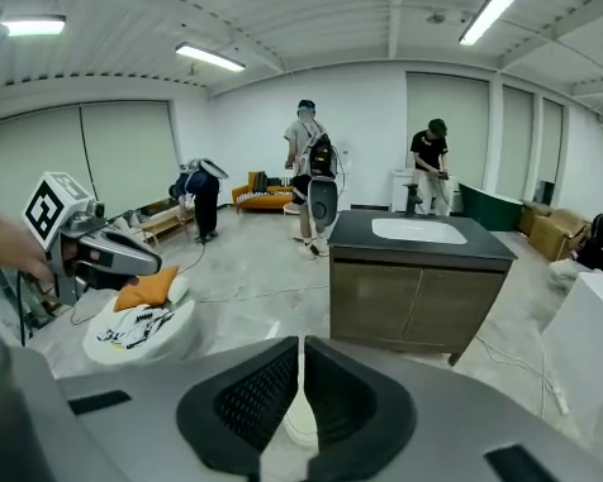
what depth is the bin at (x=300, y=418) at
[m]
Roughly 0.714 metres.

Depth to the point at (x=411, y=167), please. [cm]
Depth: 301.8 centimetres.

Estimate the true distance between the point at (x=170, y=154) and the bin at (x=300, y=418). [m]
It comes to 4.641 metres.

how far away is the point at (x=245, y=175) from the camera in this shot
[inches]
It's roughly 167.5 inches from the lens.

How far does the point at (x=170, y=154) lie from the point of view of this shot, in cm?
The point at (x=170, y=154) sits about 338.6 centimetres away.

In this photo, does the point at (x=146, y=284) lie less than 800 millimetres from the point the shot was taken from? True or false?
false

